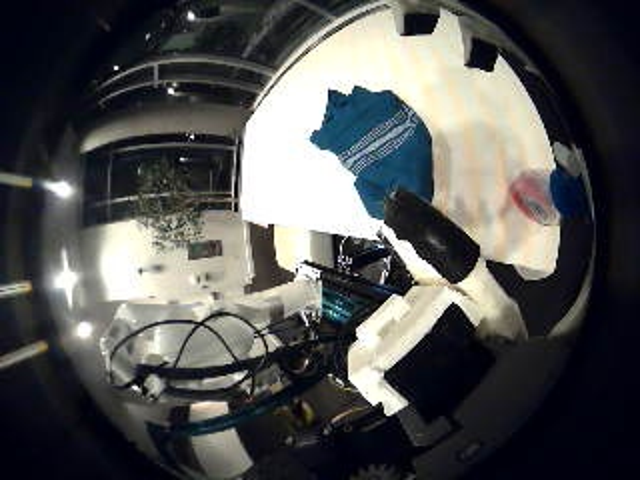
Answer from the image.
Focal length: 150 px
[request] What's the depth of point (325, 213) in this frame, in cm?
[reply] 51.2
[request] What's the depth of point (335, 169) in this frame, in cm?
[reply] 45.5
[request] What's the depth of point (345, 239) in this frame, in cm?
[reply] 137.7
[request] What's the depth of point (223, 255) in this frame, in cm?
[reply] 281.9
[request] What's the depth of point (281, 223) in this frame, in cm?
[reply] 74.7
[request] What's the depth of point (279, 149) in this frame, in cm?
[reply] 70.9
